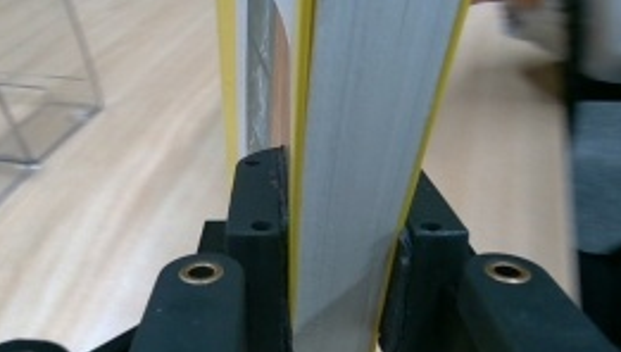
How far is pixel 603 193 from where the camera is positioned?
3.778 feet

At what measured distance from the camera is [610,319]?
0.330 m

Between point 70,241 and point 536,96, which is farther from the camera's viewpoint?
point 536,96

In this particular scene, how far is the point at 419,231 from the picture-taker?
7.9cm

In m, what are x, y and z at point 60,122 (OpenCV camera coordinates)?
(-0.175, -0.037, 0.357)

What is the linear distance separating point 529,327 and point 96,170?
299mm

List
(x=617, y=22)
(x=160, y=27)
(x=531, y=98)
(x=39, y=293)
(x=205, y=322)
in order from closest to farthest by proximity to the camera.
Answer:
(x=205, y=322) < (x=39, y=293) < (x=617, y=22) < (x=531, y=98) < (x=160, y=27)

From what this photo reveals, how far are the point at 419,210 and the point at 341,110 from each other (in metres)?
0.027

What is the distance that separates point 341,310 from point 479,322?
0.024 metres

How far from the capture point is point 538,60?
1.299 ft

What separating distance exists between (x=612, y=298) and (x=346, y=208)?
332mm

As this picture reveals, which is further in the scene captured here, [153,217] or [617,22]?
[617,22]

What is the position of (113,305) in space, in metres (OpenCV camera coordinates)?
(-0.093, 0.061, 0.235)

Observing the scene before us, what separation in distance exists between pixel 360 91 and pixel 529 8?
32.4cm

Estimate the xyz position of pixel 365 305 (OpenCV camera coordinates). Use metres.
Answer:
(0.009, 0.022, 0.087)

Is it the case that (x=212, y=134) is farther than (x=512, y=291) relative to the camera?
Yes

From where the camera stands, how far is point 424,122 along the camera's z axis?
7.2 centimetres

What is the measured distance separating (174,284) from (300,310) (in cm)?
2.3

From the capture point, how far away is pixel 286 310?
0.280 feet

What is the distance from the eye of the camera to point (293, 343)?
0.088 meters

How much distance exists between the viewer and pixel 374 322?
88 millimetres

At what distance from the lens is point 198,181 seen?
0.999ft

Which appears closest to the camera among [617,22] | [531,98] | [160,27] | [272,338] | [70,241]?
[272,338]
